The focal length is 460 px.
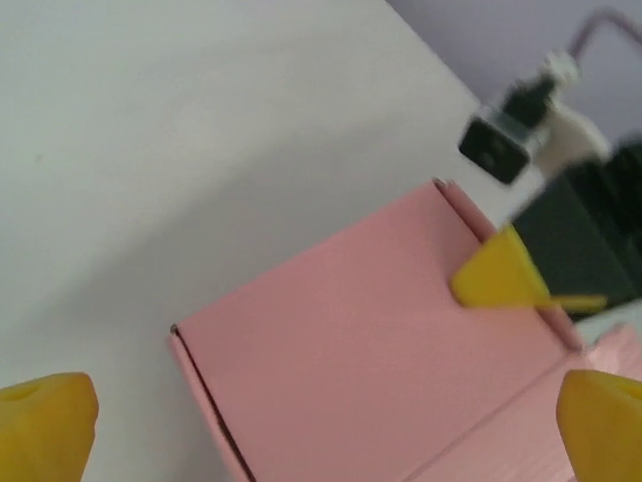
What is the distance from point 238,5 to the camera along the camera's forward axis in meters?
0.462

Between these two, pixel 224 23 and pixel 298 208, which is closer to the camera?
pixel 298 208

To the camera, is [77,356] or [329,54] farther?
[329,54]

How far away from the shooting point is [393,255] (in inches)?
8.74

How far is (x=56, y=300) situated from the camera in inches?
9.35

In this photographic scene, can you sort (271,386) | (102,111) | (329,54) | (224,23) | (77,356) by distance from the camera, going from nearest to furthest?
(271,386), (77,356), (102,111), (224,23), (329,54)

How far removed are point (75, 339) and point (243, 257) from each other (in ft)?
0.384

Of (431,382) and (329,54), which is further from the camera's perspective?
(329,54)

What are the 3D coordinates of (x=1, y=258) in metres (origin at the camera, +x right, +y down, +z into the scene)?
(-0.166, 0.009, 0.232)

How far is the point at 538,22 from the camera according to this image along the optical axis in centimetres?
62.5

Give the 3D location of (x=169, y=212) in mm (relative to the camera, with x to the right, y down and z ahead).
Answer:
(-100, -19, 300)

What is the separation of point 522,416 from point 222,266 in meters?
0.193

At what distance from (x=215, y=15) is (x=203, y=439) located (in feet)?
1.232

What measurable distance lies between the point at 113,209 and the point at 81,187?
2.3cm

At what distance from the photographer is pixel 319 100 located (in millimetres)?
457

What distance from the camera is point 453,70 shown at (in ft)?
2.353

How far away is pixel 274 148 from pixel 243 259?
0.116 metres

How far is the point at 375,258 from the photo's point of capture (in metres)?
0.221

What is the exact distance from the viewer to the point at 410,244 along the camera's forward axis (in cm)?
22.4

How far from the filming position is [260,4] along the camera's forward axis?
19.18 inches

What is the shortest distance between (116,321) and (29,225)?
0.072m

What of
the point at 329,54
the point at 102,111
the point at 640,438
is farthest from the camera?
the point at 329,54

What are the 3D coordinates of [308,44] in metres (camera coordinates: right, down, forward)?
(-0.014, -0.216, 0.498)
